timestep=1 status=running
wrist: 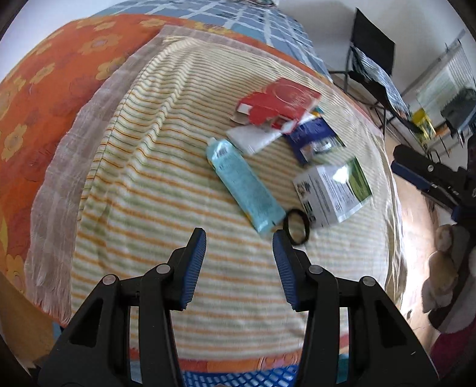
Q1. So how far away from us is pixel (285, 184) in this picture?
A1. 20.7 centimeters.

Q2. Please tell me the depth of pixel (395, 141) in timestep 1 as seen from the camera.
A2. 142.0 centimeters.

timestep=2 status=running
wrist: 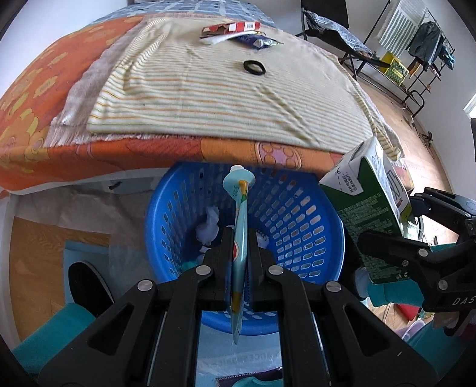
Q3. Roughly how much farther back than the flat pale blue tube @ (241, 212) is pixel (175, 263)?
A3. 15.7 centimeters.

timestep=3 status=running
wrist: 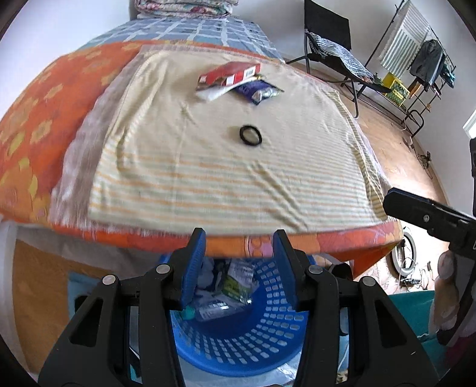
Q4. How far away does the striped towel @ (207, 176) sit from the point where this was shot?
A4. 22.3 centimeters.

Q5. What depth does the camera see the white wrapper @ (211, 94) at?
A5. 28.0 centimeters.

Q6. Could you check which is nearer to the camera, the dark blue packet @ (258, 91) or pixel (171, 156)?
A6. Pixel (171, 156).

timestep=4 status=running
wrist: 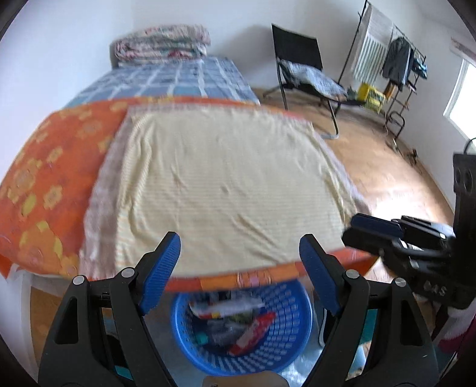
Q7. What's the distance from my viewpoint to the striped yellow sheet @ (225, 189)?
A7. 35.3 centimeters.

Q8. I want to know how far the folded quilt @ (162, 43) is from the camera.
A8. 94.7 centimeters.

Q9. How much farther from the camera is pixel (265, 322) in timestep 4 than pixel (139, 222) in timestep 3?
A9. 16.9 centimeters.

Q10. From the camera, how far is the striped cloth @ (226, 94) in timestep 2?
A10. 20.2 centimeters.

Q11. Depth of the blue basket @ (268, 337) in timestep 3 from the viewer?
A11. 26.4 centimeters.

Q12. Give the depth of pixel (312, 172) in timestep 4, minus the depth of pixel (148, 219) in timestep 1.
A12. 30.8 centimeters.

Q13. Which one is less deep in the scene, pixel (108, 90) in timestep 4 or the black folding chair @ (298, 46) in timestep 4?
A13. Pixel (108, 90) in timestep 4.

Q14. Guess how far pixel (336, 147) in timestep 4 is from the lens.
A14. 126.6 centimeters.

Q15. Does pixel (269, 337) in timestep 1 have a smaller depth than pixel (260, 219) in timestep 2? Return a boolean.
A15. True

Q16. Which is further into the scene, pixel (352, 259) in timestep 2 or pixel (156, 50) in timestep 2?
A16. Pixel (352, 259) in timestep 2.

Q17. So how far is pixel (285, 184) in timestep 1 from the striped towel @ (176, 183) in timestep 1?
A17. 11.8 centimeters.

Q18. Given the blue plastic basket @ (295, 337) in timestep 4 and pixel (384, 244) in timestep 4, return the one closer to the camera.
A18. Pixel (384, 244) in timestep 4.

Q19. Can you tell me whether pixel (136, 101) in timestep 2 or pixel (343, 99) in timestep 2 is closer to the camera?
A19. Pixel (136, 101) in timestep 2.

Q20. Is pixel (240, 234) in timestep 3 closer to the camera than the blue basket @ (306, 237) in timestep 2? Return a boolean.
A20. True

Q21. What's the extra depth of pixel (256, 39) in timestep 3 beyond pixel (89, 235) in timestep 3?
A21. 55.3 centimeters.

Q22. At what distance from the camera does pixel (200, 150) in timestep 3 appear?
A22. 23.6 centimeters.

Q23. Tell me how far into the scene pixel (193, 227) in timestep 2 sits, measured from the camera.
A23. 38.7 centimeters.

